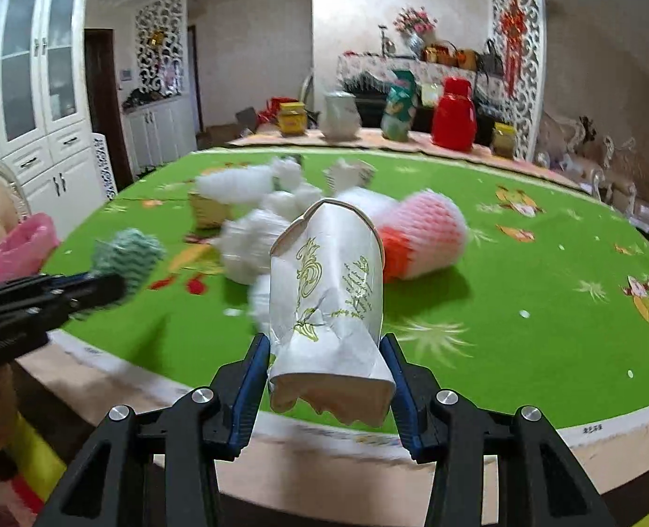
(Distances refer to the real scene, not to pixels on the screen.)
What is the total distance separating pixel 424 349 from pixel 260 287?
13.4 centimetres

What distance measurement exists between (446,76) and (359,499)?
279.0 cm

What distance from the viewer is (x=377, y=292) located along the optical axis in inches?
4.37

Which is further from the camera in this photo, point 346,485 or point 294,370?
point 346,485

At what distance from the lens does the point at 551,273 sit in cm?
27.6

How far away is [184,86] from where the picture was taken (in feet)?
8.634

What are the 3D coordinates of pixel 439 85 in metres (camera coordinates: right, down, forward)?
(1.001, -1.570, 2.042)

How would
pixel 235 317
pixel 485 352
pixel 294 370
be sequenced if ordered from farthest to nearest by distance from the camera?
1. pixel 235 317
2. pixel 485 352
3. pixel 294 370

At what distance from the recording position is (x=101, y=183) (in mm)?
1640

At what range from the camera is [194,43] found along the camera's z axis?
3012 millimetres

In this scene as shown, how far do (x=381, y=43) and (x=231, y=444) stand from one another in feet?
9.863

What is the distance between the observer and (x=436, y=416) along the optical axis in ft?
0.219

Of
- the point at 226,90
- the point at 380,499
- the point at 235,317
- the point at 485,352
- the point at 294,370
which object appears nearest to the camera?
the point at 294,370

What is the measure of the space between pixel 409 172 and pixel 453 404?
55.2 centimetres

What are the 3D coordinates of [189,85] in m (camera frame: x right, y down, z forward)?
(-1.589, -2.110, 2.661)

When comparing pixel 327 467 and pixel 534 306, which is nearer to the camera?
pixel 327 467

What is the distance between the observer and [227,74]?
3331 millimetres

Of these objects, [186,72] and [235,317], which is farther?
[186,72]

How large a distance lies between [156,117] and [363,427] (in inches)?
141.68

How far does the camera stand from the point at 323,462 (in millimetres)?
136

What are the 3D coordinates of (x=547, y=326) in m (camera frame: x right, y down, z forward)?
(0.212, 0.059, 0.210)

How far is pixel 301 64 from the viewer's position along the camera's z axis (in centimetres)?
319.1

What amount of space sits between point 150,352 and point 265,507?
0.149 metres
